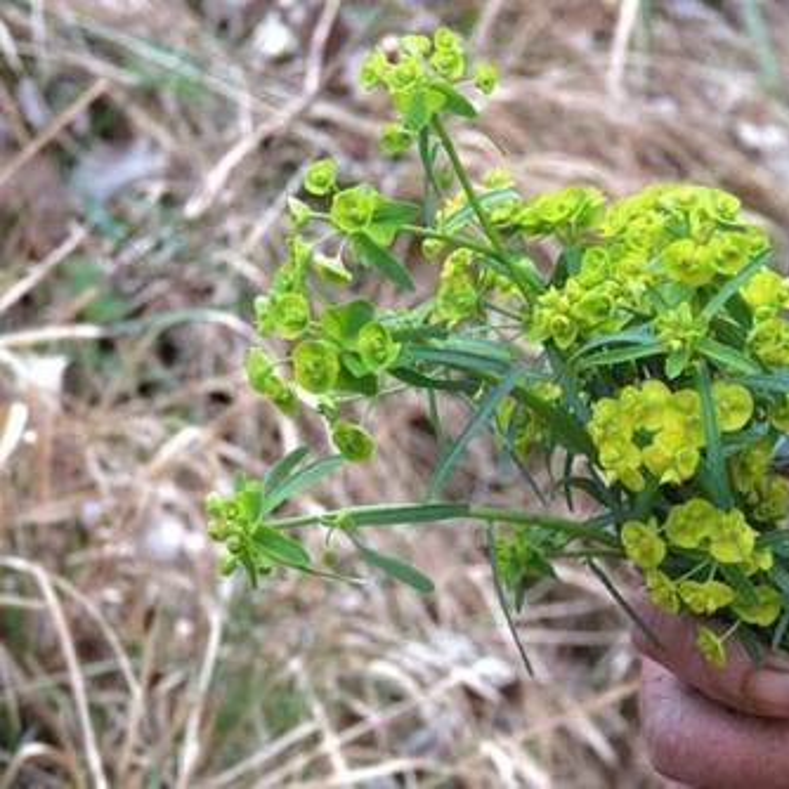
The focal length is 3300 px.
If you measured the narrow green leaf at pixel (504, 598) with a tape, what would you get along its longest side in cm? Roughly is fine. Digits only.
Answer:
4
